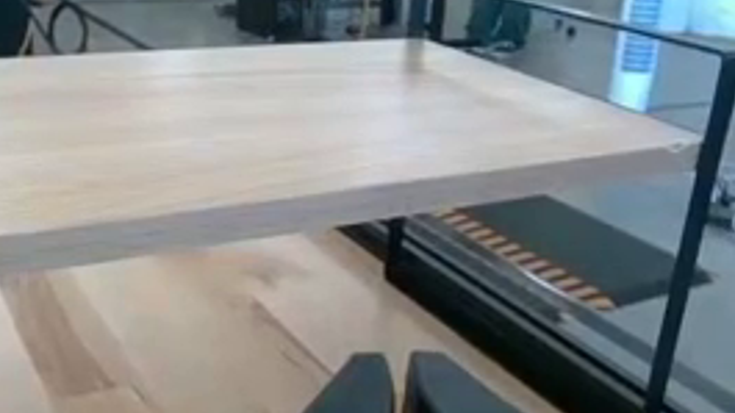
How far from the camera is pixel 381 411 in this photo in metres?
0.084

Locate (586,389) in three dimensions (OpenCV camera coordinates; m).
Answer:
(0.107, 0.091, 0.446)

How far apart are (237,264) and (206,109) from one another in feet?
0.757

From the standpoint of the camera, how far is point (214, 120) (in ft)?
1.100

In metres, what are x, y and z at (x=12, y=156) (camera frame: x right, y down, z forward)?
(-0.115, -0.016, 0.283)

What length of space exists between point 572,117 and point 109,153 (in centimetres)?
19.1

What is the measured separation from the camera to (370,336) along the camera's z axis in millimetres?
493

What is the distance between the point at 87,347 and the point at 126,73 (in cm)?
16.2

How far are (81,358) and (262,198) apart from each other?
237 mm

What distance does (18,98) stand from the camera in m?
0.342

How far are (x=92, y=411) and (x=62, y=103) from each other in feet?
0.521

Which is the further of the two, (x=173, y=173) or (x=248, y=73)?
(x=248, y=73)

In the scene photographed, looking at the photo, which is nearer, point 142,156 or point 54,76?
point 142,156

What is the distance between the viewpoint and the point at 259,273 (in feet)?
1.825

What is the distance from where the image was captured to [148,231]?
25.0cm

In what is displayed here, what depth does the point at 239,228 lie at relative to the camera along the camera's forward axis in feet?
0.871

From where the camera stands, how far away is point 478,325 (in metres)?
0.506

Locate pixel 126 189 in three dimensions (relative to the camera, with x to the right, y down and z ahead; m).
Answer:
(-0.073, -0.005, 0.266)

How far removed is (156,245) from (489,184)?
0.120 meters

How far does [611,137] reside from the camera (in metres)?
0.358
